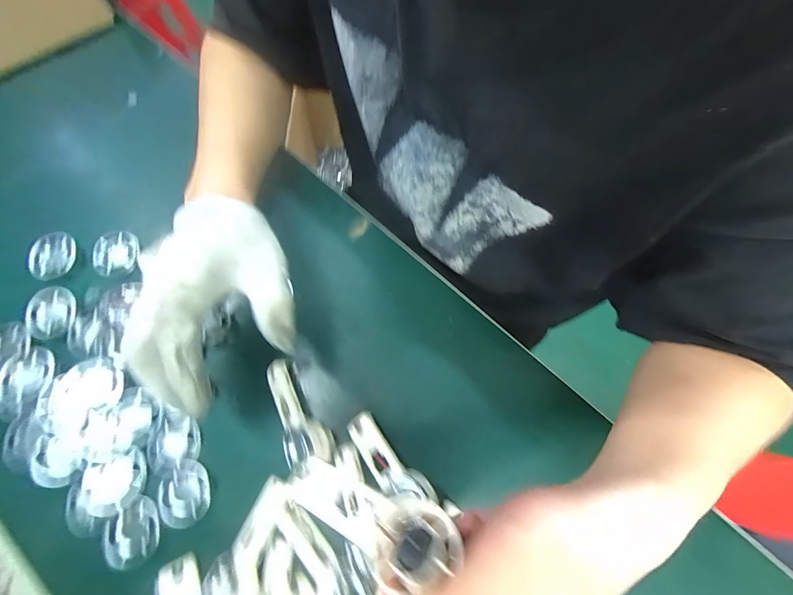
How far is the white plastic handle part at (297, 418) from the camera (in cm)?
27.6
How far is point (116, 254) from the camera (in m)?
0.328
